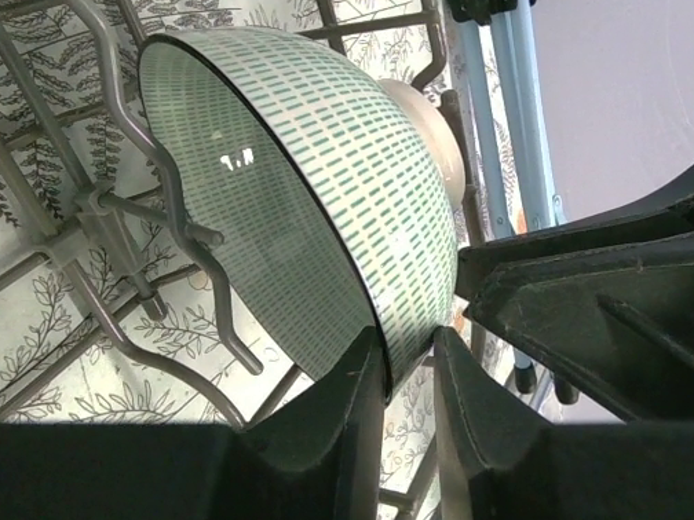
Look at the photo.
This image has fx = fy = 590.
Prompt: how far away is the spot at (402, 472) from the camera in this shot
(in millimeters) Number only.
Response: 370

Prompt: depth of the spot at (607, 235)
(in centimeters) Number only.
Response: 17.5

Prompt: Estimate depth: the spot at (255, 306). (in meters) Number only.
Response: 0.198

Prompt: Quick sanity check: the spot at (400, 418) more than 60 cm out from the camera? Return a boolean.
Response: false

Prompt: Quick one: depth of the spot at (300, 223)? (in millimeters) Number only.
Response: 187

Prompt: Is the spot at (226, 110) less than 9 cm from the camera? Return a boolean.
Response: false

